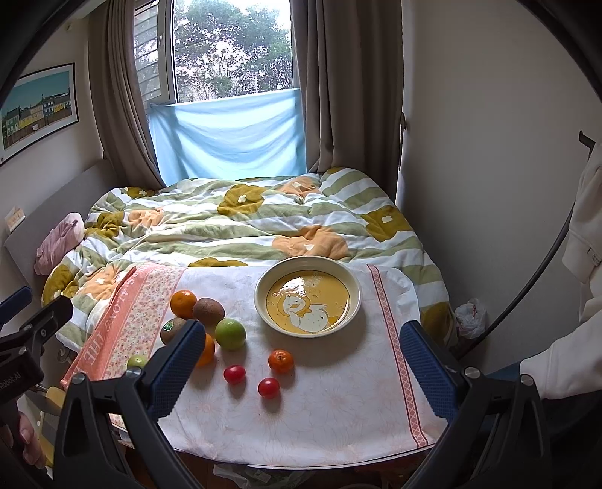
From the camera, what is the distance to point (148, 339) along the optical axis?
0.364 metres

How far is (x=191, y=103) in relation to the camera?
47.13 inches

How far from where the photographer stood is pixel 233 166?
1.509 meters

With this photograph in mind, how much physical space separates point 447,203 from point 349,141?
2.096 feet

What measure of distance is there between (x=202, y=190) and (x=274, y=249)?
2.321 ft

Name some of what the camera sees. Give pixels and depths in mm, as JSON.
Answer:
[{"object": "cream bowl", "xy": [263, 297], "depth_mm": 435}]

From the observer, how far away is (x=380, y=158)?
4.342 ft

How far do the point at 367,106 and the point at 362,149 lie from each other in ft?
0.916

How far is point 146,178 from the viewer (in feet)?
4.420

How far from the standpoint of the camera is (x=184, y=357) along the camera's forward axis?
0.280 ft

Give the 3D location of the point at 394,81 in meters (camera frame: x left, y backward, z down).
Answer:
(-0.549, -0.985, -1.044)

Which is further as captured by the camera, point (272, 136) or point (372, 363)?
point (272, 136)

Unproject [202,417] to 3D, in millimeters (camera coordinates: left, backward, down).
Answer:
(149, -263, 242)

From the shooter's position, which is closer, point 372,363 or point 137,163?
point 372,363

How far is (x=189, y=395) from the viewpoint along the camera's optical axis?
0.947 ft

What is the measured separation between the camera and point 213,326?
0.397m

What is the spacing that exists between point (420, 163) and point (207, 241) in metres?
1.147

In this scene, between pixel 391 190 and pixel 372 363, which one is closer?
pixel 372 363
